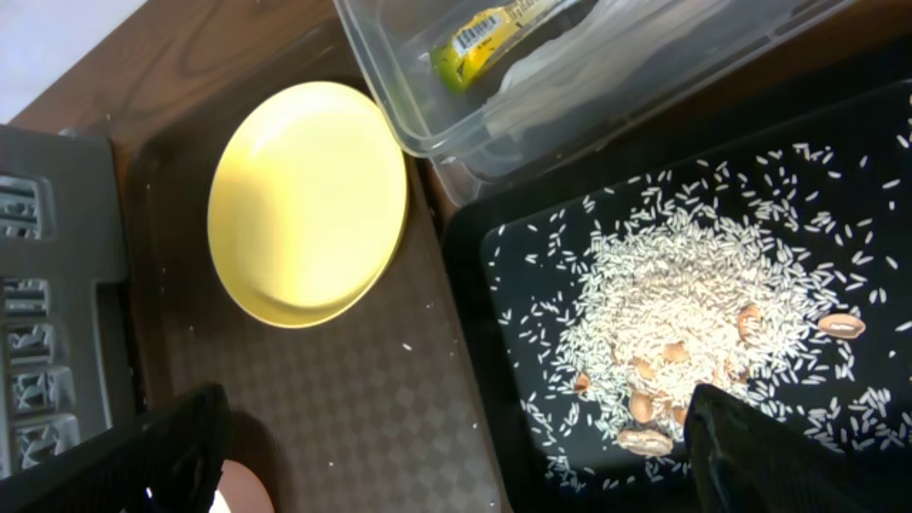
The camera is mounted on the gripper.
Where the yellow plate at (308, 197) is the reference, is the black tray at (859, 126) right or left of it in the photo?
right
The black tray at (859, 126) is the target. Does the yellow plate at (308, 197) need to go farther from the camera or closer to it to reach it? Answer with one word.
closer
